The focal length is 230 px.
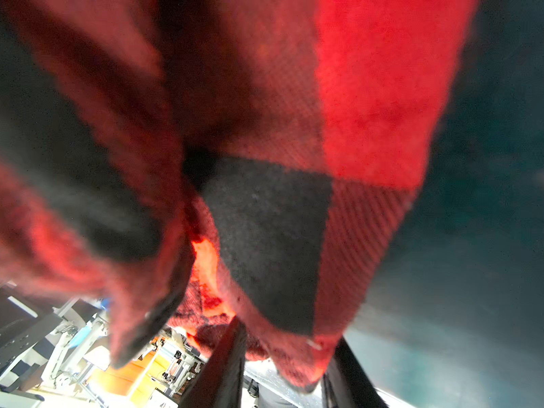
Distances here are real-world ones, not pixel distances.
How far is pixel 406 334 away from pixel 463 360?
1.6cm

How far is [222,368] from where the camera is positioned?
73 millimetres

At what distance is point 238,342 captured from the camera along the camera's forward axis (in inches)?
3.37

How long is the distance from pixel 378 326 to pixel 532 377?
3.8 cm

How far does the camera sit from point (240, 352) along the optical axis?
0.09 m

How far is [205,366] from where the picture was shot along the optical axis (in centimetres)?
7.4

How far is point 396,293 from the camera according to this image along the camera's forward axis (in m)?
0.06

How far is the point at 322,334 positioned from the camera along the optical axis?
0.220 ft

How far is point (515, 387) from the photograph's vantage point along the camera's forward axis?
67mm

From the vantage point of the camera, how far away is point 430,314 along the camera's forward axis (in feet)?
0.20

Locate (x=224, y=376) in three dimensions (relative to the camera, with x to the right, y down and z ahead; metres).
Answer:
(-0.015, 0.051, 0.073)

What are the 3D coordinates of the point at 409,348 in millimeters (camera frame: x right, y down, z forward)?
(49, 48, 82)

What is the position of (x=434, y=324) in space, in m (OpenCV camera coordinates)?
(0.046, 0.032, 0.064)

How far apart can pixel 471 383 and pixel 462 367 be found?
1.2 centimetres

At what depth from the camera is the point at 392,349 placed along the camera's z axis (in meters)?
0.09
